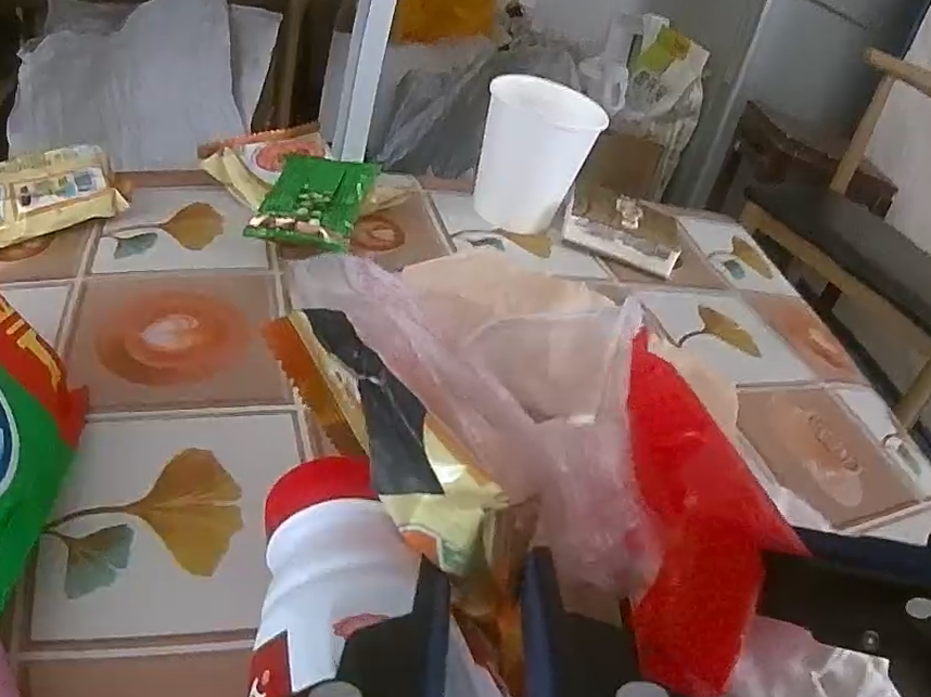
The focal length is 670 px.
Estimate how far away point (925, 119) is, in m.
1.275
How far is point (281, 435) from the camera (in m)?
0.236
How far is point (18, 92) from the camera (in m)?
0.849
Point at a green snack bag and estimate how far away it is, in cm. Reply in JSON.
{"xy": [314, 199], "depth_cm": 31.3}
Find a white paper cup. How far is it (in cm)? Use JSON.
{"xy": [543, 131], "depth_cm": 35.2}
